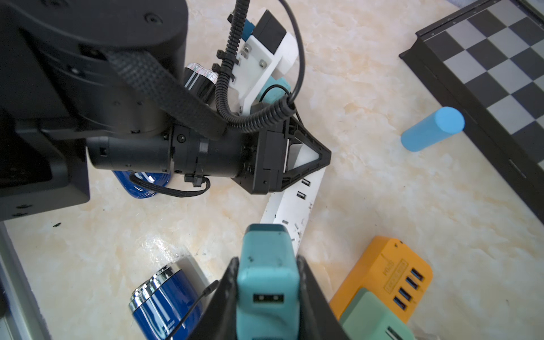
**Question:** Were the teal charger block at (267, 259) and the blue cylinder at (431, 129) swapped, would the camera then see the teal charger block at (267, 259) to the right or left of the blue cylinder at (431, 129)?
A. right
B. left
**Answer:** A

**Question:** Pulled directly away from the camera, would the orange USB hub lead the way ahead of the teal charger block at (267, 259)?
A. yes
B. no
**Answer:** A

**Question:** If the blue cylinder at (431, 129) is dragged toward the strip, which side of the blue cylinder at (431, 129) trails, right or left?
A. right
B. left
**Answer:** A

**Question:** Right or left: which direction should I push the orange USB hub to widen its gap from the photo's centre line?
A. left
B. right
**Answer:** B

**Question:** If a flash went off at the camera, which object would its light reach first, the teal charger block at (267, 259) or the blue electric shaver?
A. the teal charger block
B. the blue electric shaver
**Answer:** A

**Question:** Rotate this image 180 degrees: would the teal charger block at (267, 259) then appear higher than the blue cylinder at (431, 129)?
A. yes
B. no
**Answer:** A

